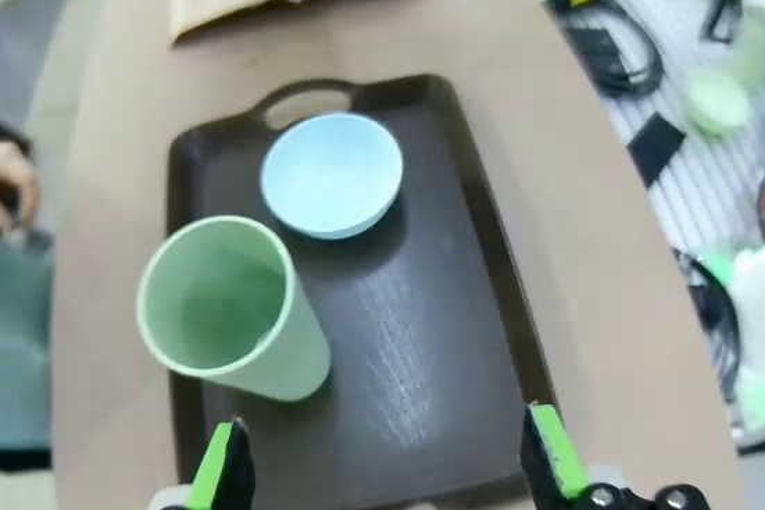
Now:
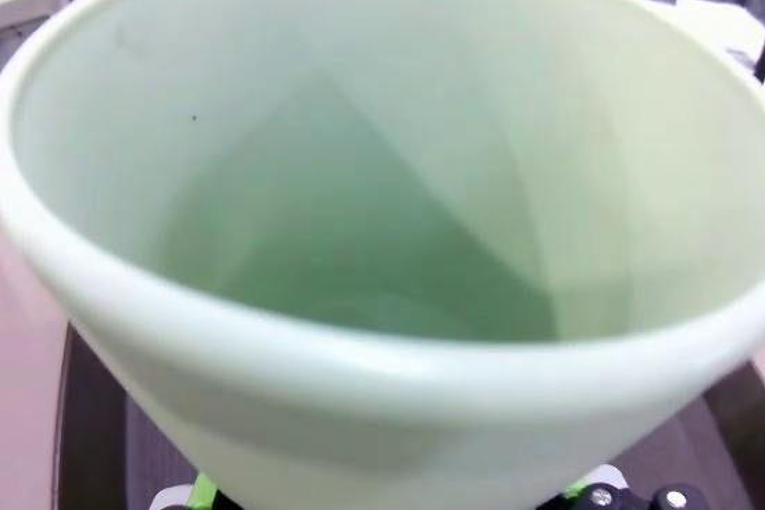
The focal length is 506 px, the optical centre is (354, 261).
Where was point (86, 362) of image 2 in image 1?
hidden
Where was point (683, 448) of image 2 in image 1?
[471, 338]
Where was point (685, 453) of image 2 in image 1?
[471, 341]
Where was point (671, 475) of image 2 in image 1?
[457, 353]
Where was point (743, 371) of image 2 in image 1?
[518, 299]
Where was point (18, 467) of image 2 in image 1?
[145, 346]
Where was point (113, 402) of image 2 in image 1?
hidden
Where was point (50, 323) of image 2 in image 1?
hidden
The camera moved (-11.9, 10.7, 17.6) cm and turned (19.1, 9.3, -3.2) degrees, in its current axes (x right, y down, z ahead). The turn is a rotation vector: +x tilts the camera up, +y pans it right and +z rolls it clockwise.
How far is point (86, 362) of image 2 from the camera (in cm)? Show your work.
Same point in image 1: hidden, so can't triangulate
Depth by eye ≈ 17.5 cm
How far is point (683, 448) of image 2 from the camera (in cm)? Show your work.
Same point in image 1: (471, 338)
Lens distortion: too large to triangulate
Depth by eye ≈ 17.6 cm
